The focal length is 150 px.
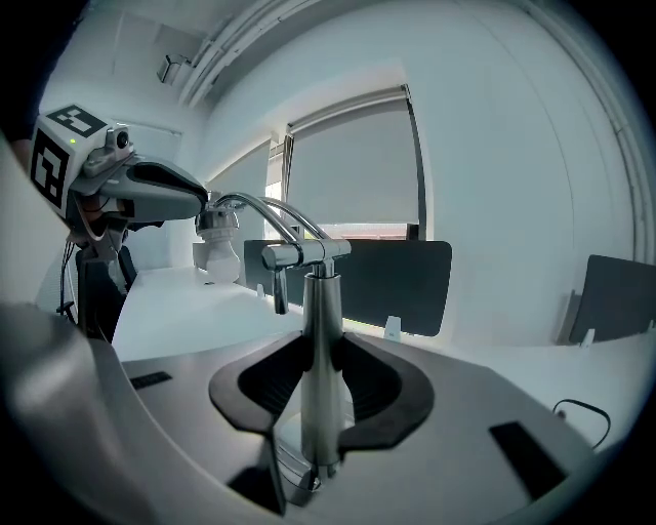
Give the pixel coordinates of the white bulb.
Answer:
(217, 259)

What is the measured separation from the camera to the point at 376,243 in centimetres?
38.6

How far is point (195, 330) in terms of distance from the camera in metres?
0.364

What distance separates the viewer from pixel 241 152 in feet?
3.328

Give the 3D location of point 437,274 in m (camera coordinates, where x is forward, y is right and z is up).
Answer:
(0.315, 0.253, -0.032)

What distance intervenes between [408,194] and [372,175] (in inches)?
7.19

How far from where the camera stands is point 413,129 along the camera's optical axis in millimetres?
519

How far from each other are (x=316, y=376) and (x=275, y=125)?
1224 millimetres

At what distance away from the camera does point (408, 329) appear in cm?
35.8

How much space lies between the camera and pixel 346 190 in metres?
0.706

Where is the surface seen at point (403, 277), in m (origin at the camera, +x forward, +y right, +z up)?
(0.357, 0.186, -0.041)

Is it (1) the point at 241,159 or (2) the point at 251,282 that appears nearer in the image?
(2) the point at 251,282

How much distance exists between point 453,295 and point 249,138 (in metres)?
1.438

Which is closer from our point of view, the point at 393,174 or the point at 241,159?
the point at 393,174

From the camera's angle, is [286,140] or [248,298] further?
[286,140]

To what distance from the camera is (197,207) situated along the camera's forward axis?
0.131 m

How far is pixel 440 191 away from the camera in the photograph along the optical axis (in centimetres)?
35.4

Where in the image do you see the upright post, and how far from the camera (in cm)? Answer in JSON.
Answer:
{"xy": [323, 298], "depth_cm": 8.6}

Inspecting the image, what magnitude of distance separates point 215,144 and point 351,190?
1346 mm
